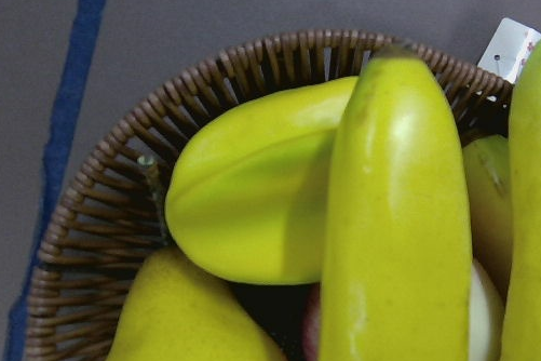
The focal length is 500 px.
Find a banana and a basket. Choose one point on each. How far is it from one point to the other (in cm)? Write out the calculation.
Banana: at (383, 135), depth ≈ 12.4 cm
Basket: at (103, 230), depth ≈ 18.1 cm
Difference across the image ≈ 9.9 cm
Depth difference = 18.1 - 12.4 = 5.7 cm
Total distance = √(difference across the image² + depth difference²) = √(9.9² + 5.7²) = 11.4 cm
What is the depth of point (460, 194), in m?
0.134
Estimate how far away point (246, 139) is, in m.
0.166
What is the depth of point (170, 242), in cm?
19.0
